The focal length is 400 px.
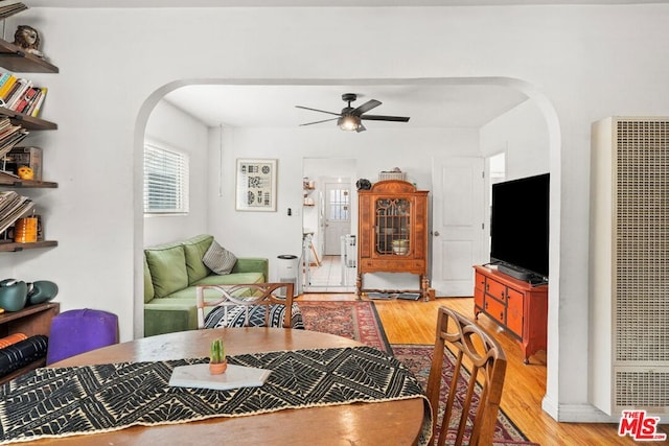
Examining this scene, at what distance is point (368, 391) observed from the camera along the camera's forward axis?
1128 millimetres

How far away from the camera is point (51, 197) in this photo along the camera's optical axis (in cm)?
239

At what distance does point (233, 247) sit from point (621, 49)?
4.96 meters

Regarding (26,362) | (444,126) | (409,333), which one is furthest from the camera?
(444,126)

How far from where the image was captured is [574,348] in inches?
92.4

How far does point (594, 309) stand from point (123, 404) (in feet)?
7.97

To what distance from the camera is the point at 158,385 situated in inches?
45.3

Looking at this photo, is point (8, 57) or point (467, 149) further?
point (467, 149)

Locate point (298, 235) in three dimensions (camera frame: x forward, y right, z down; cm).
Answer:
(584, -53, 19)

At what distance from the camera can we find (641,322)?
2.17 meters

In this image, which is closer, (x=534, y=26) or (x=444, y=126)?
(x=534, y=26)

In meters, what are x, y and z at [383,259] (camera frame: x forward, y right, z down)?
(5.51, 0.68, 0.51)

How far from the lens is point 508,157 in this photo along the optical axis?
4.72m

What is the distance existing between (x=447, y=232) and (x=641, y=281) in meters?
3.52

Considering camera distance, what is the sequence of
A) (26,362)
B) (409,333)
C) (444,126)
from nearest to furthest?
(26,362) → (409,333) → (444,126)

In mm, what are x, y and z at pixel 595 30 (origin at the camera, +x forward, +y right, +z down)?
(2354, 1551, -1144)

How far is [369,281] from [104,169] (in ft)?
13.6

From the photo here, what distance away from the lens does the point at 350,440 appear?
2.93 feet

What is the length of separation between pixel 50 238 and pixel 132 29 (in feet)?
4.45

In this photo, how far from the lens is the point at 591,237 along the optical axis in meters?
2.34

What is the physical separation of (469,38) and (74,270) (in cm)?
276

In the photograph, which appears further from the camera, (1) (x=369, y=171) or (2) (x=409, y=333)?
(1) (x=369, y=171)

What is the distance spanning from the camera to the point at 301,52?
2395mm
